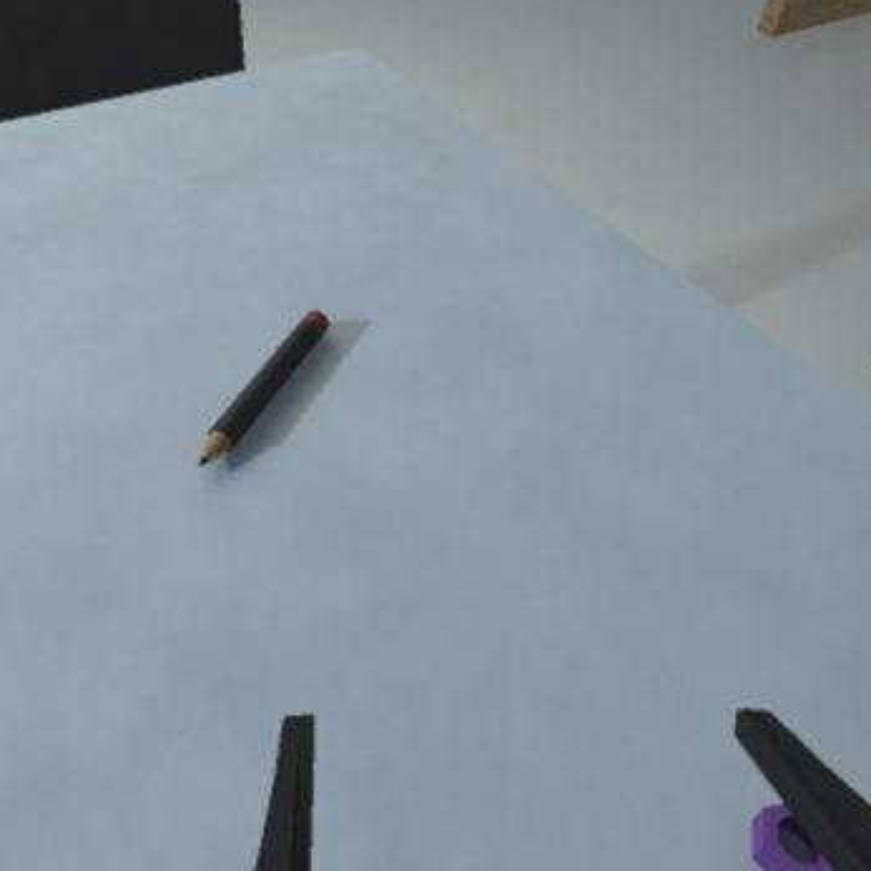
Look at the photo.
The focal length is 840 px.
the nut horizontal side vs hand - right
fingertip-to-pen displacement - left by 0.054 m; up by 0.011 m; forward by 0.179 m
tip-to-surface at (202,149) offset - left by 0.100 m; up by 0.100 m; forward by 0.356 m
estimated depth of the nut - 0.190 m
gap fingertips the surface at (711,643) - 0.133 m
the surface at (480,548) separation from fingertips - 0.132 m
